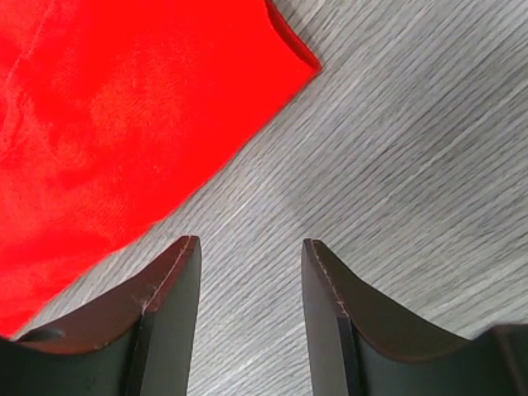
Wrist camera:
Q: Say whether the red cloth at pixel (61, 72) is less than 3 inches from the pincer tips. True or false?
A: false
